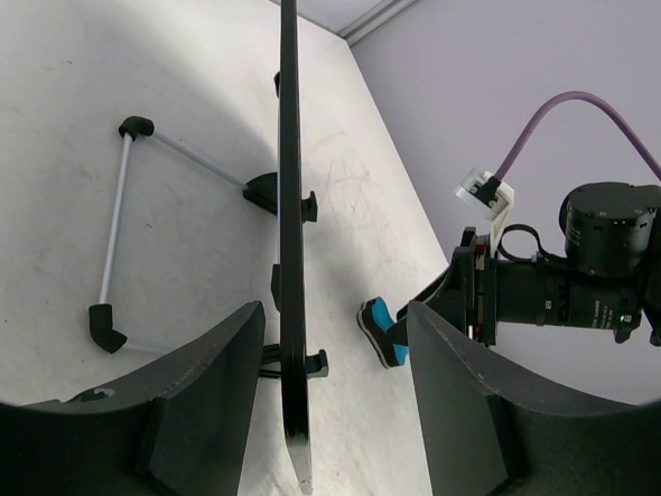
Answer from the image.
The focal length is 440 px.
viewer distance to the surface at <351, 48> ... 84.4 cm
distance from the surface at <118, 345> to the surface at <448, 6> ... 77.6 cm
the surface at <143, 33> depth value ... 34.6 cm
depth at the surface at <448, 6> ... 75.9 cm
closer to viewer the surface at <233, 411> vs the surface at <357, 447> ... the surface at <233, 411>
